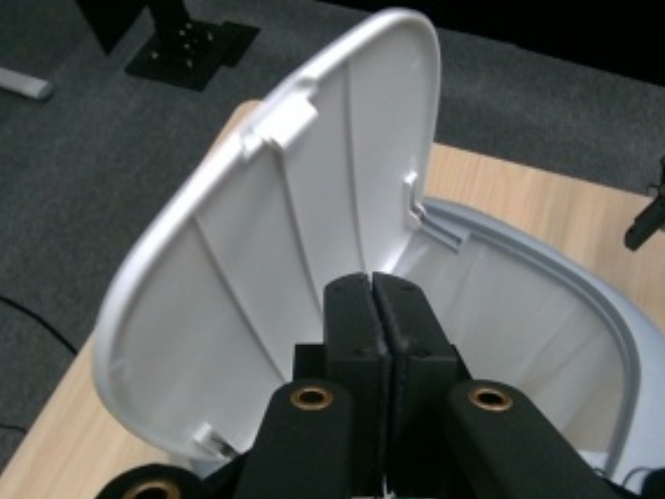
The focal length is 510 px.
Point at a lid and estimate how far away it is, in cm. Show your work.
Pixel: (291, 216)
Edges: (126, 427), (435, 41)
Size in the image = √((435 - 126)² + (427 - 41)²) = 494 px
True size ≈ 16.2 cm
Distance from the camera = focal length · true size / size in the image = 510 · 16.2 / 494 = 16.7 cm
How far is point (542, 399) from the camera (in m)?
0.285
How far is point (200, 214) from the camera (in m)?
0.127
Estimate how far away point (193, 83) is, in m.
1.677
